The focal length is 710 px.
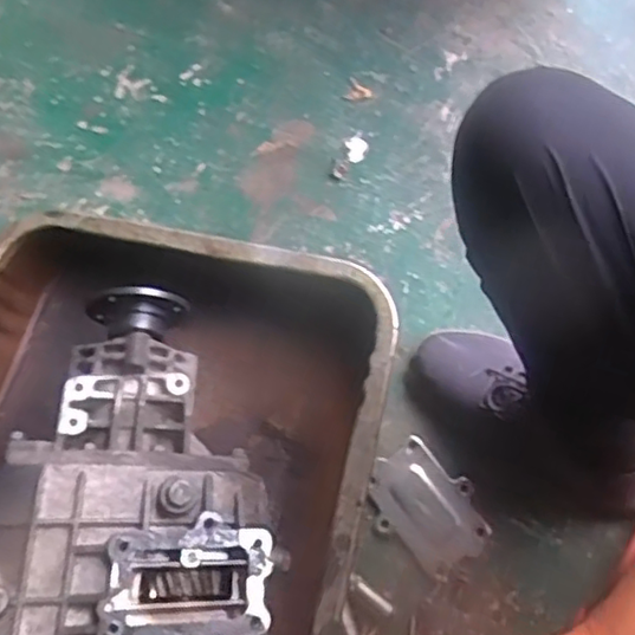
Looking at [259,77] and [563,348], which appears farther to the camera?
[259,77]

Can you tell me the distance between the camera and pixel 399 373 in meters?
0.785

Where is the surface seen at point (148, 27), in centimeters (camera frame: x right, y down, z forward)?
(-23.2, -40.1, 94.9)

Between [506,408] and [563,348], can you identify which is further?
[506,408]

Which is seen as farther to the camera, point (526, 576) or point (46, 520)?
point (526, 576)

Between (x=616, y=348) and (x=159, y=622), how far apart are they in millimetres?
397

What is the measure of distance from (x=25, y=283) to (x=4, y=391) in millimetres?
118

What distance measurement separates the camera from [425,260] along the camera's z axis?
0.823m

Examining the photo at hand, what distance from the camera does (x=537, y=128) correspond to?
376mm

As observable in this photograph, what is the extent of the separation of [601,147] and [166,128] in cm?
66.0

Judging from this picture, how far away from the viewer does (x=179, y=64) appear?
93.2 centimetres

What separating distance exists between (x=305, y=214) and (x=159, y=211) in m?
0.181

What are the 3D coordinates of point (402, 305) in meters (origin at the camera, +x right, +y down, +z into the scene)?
(0.099, -0.017, 0.808)

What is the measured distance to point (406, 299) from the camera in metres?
0.809

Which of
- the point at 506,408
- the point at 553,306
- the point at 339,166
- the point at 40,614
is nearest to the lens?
the point at 553,306

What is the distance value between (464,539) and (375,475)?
10.6cm

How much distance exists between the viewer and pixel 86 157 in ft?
2.982

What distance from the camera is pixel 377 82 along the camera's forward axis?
2.949 ft

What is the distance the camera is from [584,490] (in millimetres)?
718

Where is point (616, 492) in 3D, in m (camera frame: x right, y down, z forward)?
(0.297, 0.169, 0.710)

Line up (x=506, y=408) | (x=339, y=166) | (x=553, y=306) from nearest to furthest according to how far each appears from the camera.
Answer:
(x=553, y=306) → (x=506, y=408) → (x=339, y=166)

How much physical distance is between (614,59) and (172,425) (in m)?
0.703

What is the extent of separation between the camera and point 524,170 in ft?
1.227
